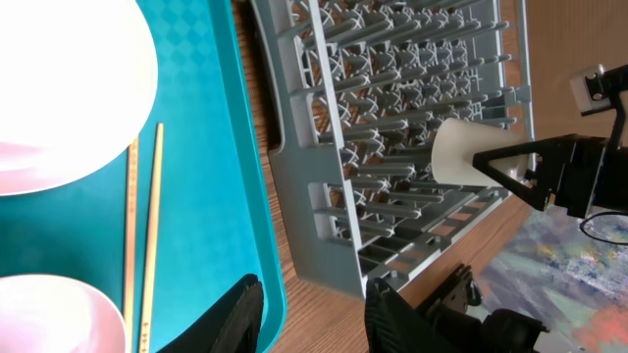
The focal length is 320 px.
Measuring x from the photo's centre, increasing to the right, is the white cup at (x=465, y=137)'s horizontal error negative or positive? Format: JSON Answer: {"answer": "positive"}
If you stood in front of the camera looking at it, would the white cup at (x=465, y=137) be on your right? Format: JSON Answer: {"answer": "no"}
